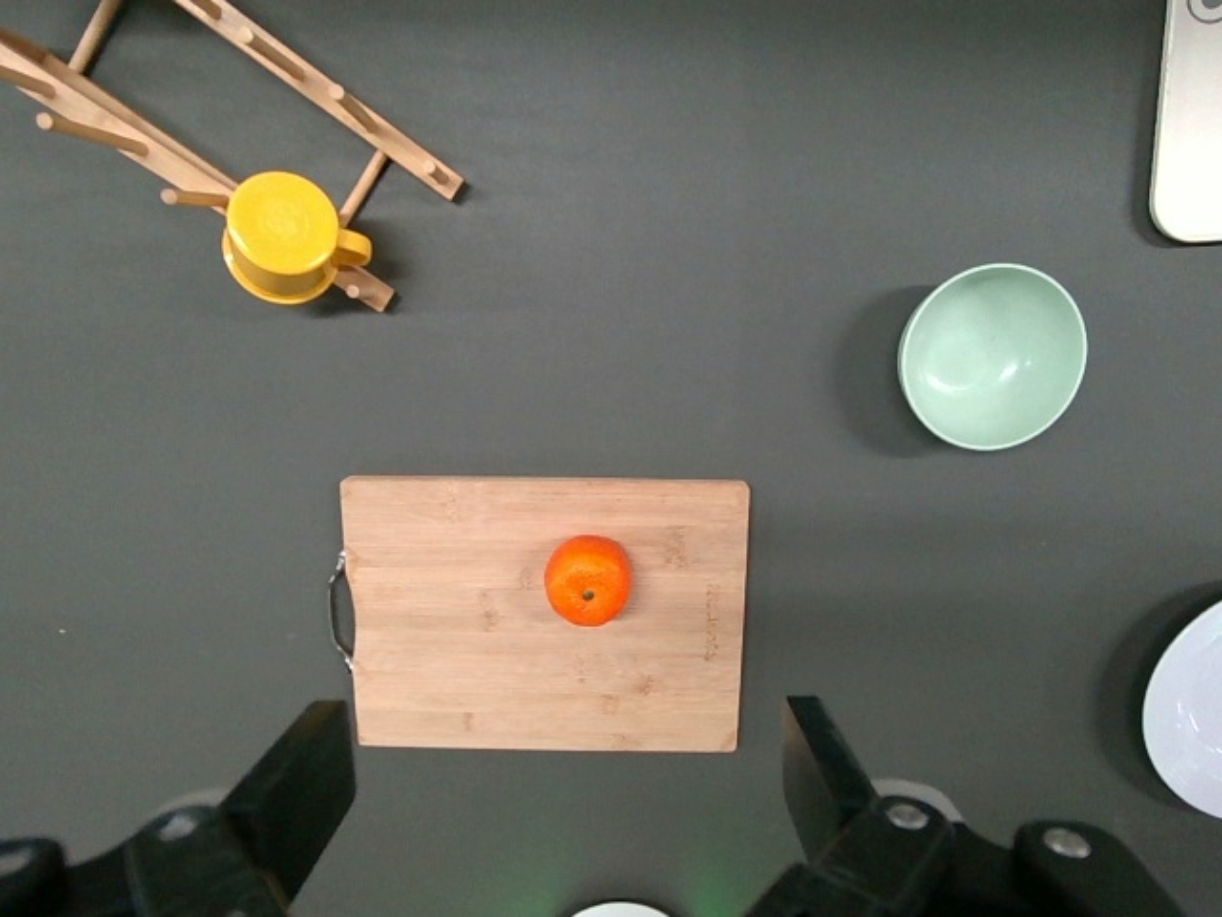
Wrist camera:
viewer distance to the green bowl at column 995, row 356: 575 mm
the orange at column 589, row 579 measured width: 66 mm
closest between the plate at column 1188, row 715 and the yellow cup at column 287, row 234: the yellow cup
the green bowl at column 995, row 356 width across: 135 mm
